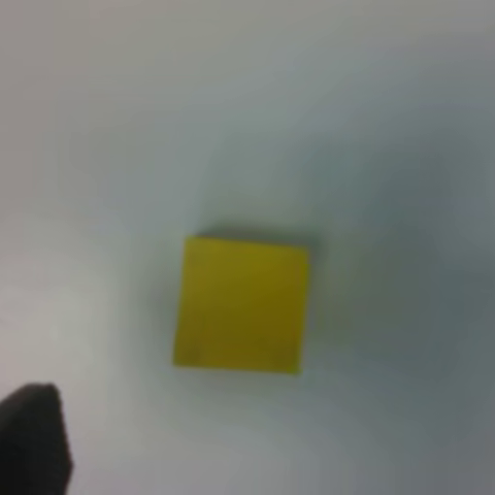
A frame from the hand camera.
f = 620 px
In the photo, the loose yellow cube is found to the left of the gripper.
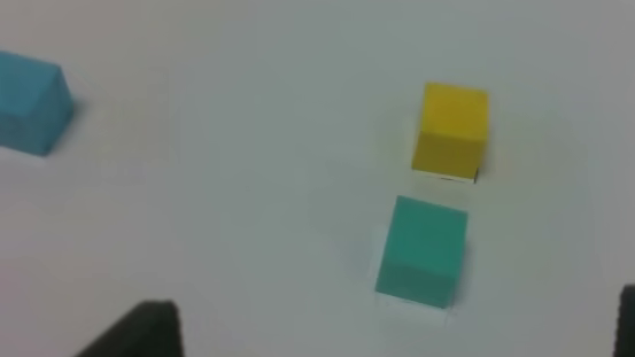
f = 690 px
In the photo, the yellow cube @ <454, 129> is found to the right of the gripper.
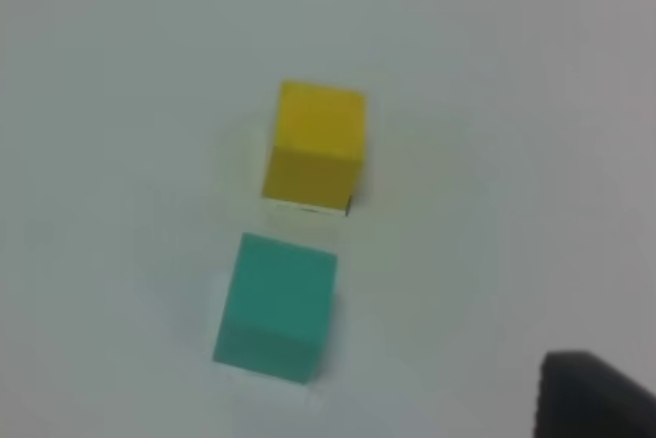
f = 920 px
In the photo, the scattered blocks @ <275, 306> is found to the right of the gripper.
